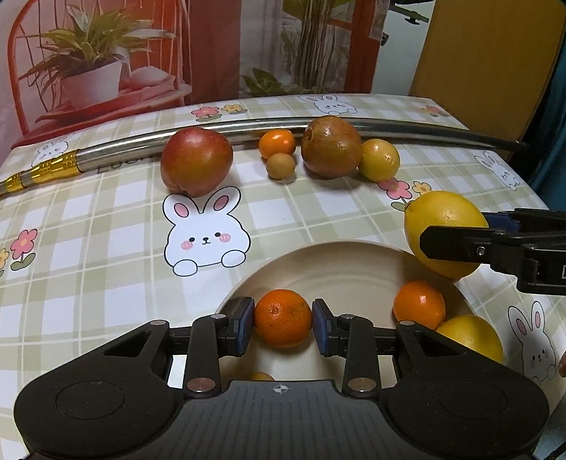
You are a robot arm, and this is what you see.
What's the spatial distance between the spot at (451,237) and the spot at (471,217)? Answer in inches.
1.2 in
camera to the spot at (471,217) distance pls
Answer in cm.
I'd say 14.2 cm.
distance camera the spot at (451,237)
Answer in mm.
Roughly 130 mm from the viewpoint.
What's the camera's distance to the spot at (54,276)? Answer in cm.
17.2 cm.
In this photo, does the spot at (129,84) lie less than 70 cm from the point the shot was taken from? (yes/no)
yes
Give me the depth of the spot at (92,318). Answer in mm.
It's roughly 157 mm from the lens.
